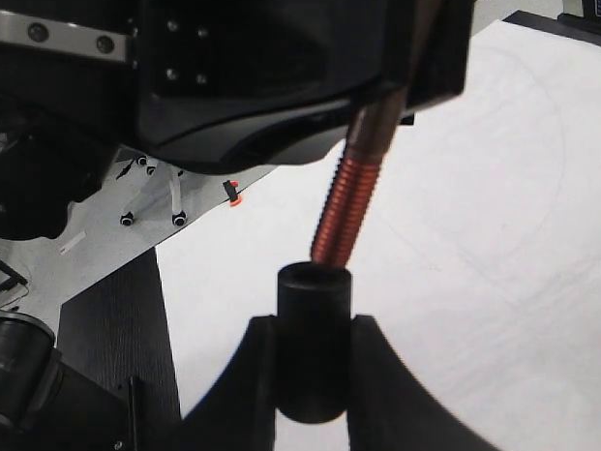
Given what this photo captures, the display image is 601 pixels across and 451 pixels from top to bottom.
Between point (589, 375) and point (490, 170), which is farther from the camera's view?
point (490, 170)

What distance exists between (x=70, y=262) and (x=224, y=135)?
8.336ft

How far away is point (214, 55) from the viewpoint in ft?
0.37

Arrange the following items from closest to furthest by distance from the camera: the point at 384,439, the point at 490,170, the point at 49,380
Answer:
1. the point at 384,439
2. the point at 49,380
3. the point at 490,170

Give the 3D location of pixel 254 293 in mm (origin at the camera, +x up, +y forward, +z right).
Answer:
(-75, 532, -51)

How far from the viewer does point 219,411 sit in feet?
0.26

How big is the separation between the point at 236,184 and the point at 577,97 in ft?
1.46

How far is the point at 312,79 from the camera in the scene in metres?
0.10

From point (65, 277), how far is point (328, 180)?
2.08 m

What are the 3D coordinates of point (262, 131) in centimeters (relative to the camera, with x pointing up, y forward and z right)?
(2.4, 12.0, -1.0)

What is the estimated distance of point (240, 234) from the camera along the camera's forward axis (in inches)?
24.25

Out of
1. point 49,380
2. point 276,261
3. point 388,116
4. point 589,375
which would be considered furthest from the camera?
point 276,261

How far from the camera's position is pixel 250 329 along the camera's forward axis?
108 millimetres

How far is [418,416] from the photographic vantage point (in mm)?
76

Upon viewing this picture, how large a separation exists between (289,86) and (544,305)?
35.1cm

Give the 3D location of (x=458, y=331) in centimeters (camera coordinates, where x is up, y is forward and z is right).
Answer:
(-8.7, 39.7, 13.0)

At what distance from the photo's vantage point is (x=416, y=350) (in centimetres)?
40.2

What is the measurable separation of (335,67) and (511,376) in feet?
1.09

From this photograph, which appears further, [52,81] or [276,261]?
[276,261]

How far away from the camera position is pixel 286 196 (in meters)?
0.63

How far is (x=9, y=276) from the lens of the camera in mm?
2440

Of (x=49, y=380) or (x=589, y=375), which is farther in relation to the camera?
(x=49, y=380)

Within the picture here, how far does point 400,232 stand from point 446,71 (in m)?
0.41
